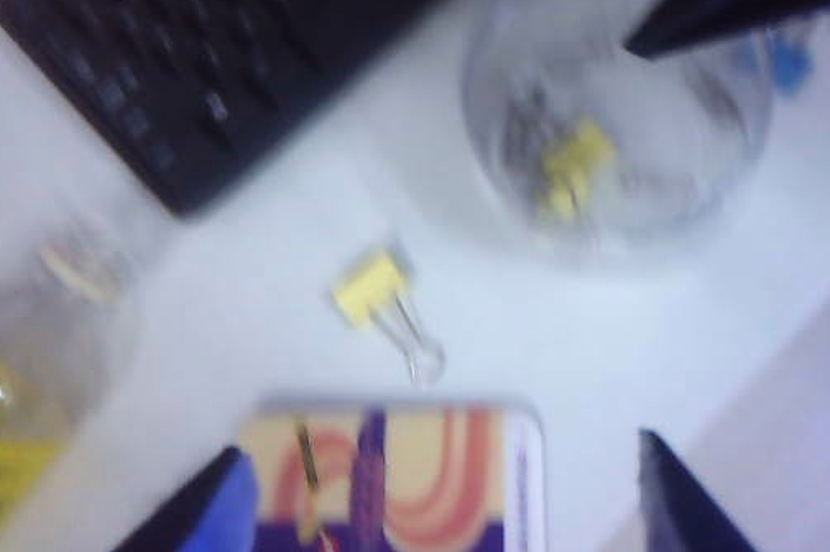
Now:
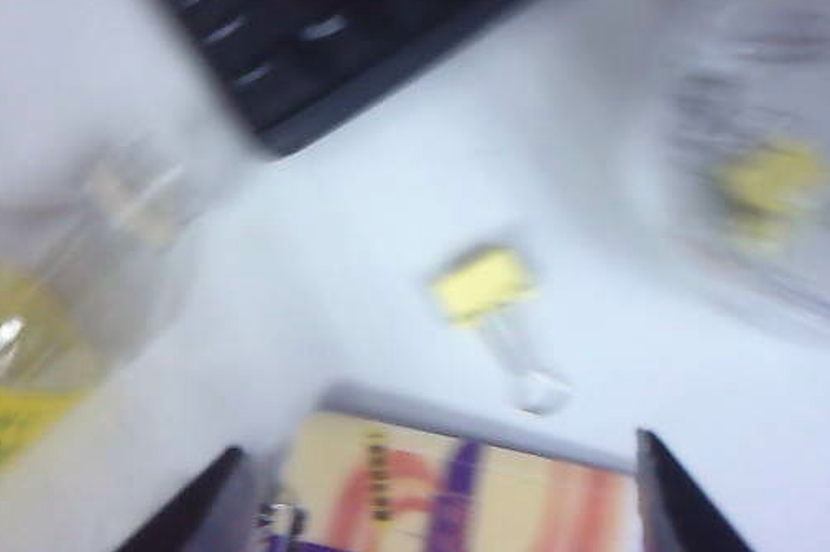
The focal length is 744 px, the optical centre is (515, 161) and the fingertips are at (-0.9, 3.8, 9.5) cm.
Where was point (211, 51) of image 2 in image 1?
[129, 143]
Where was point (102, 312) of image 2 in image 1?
[64, 370]
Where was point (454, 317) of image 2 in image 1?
[353, 317]
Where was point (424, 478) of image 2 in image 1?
[344, 449]
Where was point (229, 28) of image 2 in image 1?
[145, 124]
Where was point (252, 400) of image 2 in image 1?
[201, 419]
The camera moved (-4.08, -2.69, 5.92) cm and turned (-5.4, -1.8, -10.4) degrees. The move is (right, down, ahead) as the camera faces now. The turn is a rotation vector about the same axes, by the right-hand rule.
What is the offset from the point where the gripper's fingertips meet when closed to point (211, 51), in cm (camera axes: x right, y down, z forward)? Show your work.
Match in image 1: (129, 143)
Lens distortion: small
Without the rotation = (129, 143) rotated by (5.4, 1.8, 10.4) degrees = (170, 6)
Parallax in y = 6 - 51 = -45 px
Pixels from centre = 6 - 161 = -155 px
Depth = (focal length × move down - pixels from centre × move ahead) / parallax = (744 × (-2.69) - (-155) × 5.92) / (-45) = (-2001.36 - (-917.6)) / (-45) = -1083.76 / (-45) = 24.1 cm
Right of the camera = (x - centre x) × depth / focal length = (211 - 515) × 24.1 / 744 = -9.8 cm
Down from the camera = (y - centre y) × depth / focal length = (51 - 161) × 24.1 / 744 = -3.6 cm
Offset = (right, down, depth) - fingertips = (-9.8, -3.6, 24.1) - (-0.9, 3.8, 9.5) = (-8.9, -7.4, 14.6) cm
If I closed now, would that point be between the fingertips? no
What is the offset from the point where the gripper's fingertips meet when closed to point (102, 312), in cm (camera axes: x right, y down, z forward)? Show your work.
Match in image 1: (64, 370)
Lens distortion: small
Without the rotation = (64, 370) rotated by (5.4, 1.8, 10.4) degrees = (79, 214)
Parallax in y = 214 - 312 = -98 px
Pixels from centre = 214 - 161 = 53 px
Depth = (focal length × move down - pixels from centre × move ahead) / parallax = (744 × (-2.69) - 53 × 5.92) / (-98) = (-2001.36 - 313.76) / (-98) = -2315.12 / (-98) = 23.6 cm
Right of the camera = (x - centre x) × depth / focal length = (102 - 515) × 23.6 / 744 = -13.1 cm
Down from the camera = (y - centre y) × depth / focal length = (312 - 161) × 23.6 / 744 = 4.8 cm
Offset = (right, down, depth) - fingertips = (-13.1, 4.8, 23.6) - (-0.9, 3.8, 9.5) = (-12.2, 1.0, 14.1) cm
If I closed now, would that point be between the fingertips? no
